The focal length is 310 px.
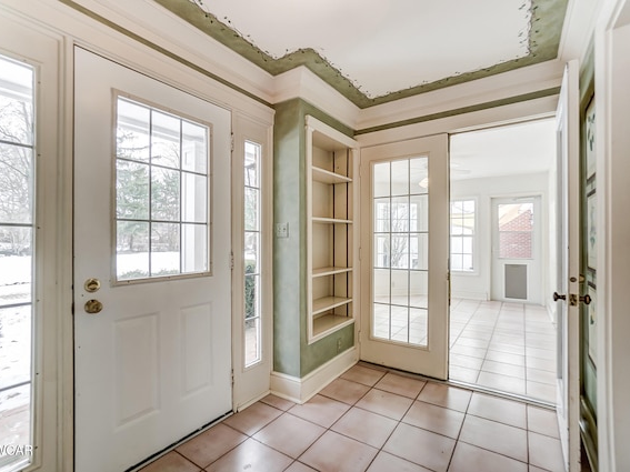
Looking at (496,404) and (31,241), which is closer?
(31,241)

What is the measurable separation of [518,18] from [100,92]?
2.29 m

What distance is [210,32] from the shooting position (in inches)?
74.1

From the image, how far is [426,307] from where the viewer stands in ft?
9.31

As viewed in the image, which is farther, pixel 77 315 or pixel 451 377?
pixel 451 377

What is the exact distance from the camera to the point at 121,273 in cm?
159

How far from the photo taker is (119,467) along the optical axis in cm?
156

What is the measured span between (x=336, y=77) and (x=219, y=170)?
121 centimetres

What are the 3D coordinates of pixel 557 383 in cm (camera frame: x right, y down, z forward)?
(189, 116, 251)

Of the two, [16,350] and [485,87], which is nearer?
[16,350]

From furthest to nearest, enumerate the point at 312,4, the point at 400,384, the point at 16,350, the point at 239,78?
1. the point at 400,384
2. the point at 239,78
3. the point at 312,4
4. the point at 16,350

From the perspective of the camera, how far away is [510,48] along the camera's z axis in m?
2.11

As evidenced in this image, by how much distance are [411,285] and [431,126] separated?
144 centimetres

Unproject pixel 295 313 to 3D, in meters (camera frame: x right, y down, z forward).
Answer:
(-0.16, 0.61, 2.43)

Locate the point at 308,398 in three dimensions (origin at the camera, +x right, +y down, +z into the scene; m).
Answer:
(-0.06, 1.27, 2.44)

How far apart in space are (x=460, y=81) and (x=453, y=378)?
2.54 m

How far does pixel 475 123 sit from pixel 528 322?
3.56 m

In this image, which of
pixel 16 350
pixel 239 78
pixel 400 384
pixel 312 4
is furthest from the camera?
pixel 400 384

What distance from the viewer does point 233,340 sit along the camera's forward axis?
7.25ft

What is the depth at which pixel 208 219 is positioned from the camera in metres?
2.02

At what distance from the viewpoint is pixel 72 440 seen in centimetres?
140

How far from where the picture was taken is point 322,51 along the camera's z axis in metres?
2.13

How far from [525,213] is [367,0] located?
5.84 meters
